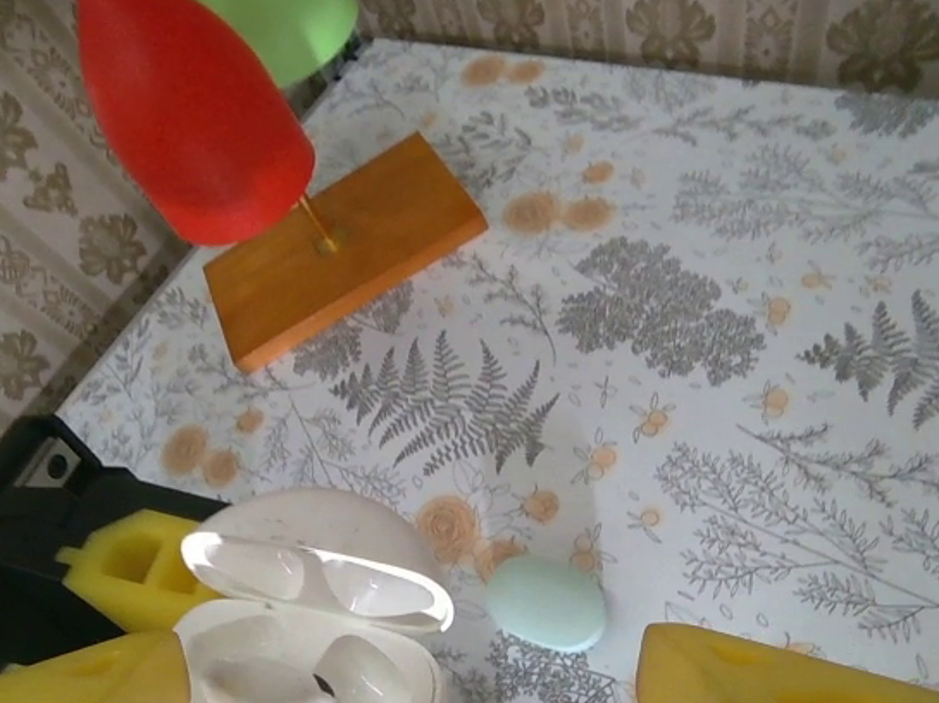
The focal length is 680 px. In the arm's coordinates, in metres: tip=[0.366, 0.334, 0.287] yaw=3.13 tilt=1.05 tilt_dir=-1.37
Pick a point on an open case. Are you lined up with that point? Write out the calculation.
Open case: pixel (348, 664)
Where the gripper would land if lowered vertically: (453, 683)
Offset right in the image: about -0.015 m
Offset up in the image: about 0.004 m
Image right, in the arm's axes = (cos(yaw), sin(yaw)) = (cos(3.13), sin(3.13)) = (-1.000, 0.012)
Image up, in the arm's axes = (-sin(yaw), cos(yaw)) = (-0.012, -1.000)
Move = offset right * image right + offset up * image up = -0.015 * (-1.000, 0.012) + 0.004 * (-0.012, -1.000) = (0.015, -0.004) m
New position = tip + move = (0.366, 0.334) + (0.015, -0.004) = (0.381, 0.330) m
Length of the move = sqrt(0.015^2 + (-0.004)^2) = 0.016 m
Lined up (within 0.02 m)? 0.016 < 0.02, so yes
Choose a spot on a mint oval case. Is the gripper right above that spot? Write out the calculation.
Mint oval case: pixel (547, 603)
Where the gripper would land if lowered vertically: (453, 683)
Offset right in the image: about -0.019 m (measured parallel to the ground, though from here the point appears right of the landing spot)
Offset up in the image: about 0.075 m
Image right, in the arm's axes = (cos(yaw), sin(yaw)) = (cos(3.13), sin(3.13)) = (-1.000, 0.012)
Image up, in the arm's axes = (-sin(yaw), cos(yaw)) = (-0.012, -1.000)
Move = offset right * image right + offset up * image up = -0.019 * (-1.000, 0.012) + 0.075 * (-0.012, -1.000) = (0.018, -0.075) m
New position = tip + move = (0.366, 0.334) + (0.018, -0.075) = (0.384, 0.259) m
Length of the move = sqrt(0.018^2 + (-0.075)^2) = 0.077 m
Lined up (within 0.02 m)? 0.077 >= 0.02, so no
